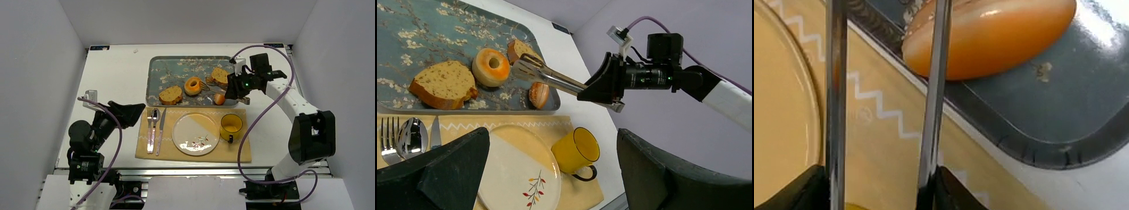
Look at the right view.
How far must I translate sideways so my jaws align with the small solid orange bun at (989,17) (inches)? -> Right: 1.8 inches
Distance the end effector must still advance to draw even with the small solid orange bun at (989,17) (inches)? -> 3.0 inches
